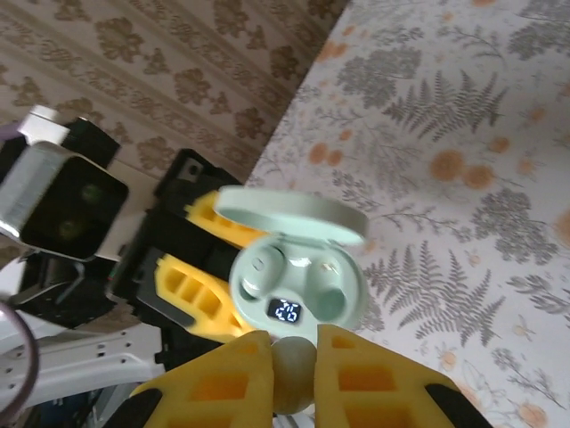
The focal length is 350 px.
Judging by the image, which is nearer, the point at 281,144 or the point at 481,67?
the point at 481,67

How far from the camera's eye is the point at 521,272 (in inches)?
12.46

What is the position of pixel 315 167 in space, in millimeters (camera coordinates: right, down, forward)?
(45, -75, 561)

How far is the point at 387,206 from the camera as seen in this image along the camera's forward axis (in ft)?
1.450

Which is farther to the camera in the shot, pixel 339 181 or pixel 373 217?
pixel 339 181

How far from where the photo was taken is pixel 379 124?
0.497 m

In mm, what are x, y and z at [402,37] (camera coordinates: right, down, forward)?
(173, -267, 521)

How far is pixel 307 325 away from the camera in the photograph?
0.434ft

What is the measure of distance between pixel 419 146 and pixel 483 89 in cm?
9.3

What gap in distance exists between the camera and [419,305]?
1.222ft

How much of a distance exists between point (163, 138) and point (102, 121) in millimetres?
104

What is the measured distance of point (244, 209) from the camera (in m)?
0.124

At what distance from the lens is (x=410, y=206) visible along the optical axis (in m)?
0.419

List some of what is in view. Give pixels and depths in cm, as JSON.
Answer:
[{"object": "well", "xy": [329, 287], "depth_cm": 13.5}, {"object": "case", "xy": [343, 312], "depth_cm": 13.0}, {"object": "lit number display", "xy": [287, 310], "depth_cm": 13.7}, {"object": "seated earbud", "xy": [259, 268], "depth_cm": 14.4}]

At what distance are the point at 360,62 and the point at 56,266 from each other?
514 millimetres

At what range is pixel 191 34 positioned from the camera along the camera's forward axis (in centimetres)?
60.2

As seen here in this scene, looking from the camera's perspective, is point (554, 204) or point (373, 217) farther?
point (373, 217)

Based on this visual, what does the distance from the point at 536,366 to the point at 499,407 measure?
0.047 metres
